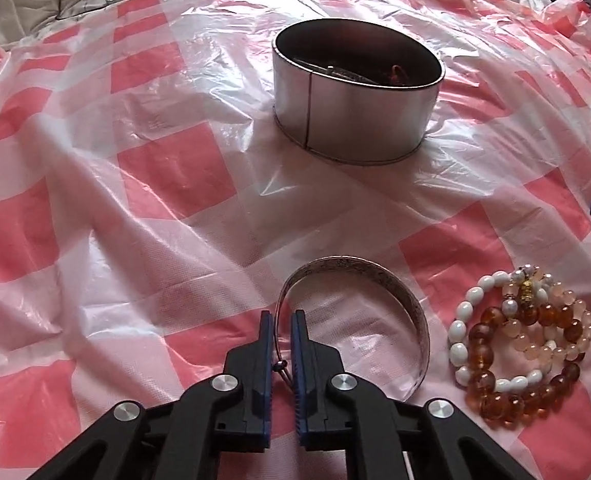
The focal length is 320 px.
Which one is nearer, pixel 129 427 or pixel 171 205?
pixel 129 427

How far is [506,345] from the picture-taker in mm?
112

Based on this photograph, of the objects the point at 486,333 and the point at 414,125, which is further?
the point at 414,125

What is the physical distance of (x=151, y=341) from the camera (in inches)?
4.54

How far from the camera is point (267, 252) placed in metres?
0.141

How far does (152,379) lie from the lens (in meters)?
0.104

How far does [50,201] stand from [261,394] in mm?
157

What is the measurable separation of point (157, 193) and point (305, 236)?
0.258 feet

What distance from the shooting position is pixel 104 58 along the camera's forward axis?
205 mm

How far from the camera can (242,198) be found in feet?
0.490

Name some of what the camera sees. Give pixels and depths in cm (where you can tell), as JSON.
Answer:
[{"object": "silver cuff bangle", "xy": [402, 307]}, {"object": "round metal tin", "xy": [356, 102], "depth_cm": 13.6}, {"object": "red-and-white checked plastic sheet", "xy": [156, 194], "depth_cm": 15.0}]

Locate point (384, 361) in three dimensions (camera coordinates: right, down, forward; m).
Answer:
(0.036, 0.048, 0.115)

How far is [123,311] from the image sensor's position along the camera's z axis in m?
0.120

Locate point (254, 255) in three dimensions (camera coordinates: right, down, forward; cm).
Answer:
(-1.8, 0.7, 14.0)

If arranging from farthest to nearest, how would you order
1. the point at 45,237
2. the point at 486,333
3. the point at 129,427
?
1. the point at 45,237
2. the point at 486,333
3. the point at 129,427

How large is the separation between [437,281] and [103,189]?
0.170 metres

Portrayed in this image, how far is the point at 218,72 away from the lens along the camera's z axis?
0.629ft

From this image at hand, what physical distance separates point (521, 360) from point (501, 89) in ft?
0.686
